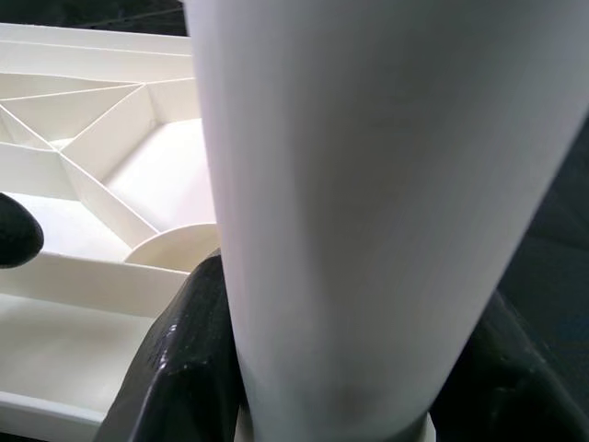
Is the point at (x=254, y=424) more than 0.15 metres from where the picture was taken? (Y/N) N
Estimate how far from the lens the point at (x=185, y=311) is. Reply in plain English. 0.061 metres or so.
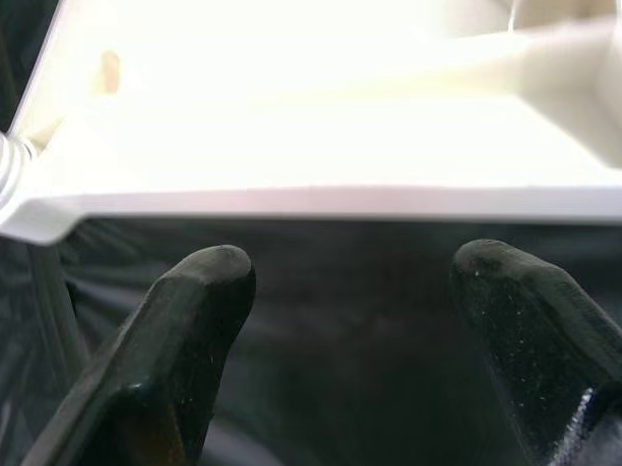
Is the point at (x=197, y=339) more than 0.11 metres from where the picture was taken? (Y/N) N
Estimate how far from the lens the point at (x=523, y=284) is. Reply in plain English. 0.073 metres or so.
